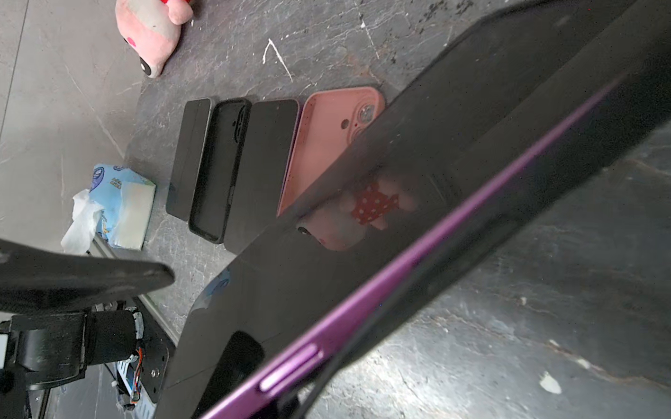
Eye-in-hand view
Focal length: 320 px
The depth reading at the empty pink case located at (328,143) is 10.5 inches.
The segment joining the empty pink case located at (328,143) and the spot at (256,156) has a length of 3.4 inches.
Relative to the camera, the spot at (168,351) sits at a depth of 13.6 inches.
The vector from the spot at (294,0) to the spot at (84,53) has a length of 18.6 inches.
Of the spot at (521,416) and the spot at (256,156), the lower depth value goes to the spot at (521,416).
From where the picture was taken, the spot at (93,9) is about 20.2 inches away.
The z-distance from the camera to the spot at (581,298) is 6.8 inches.
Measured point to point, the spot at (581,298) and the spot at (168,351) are 14.7 inches apart.
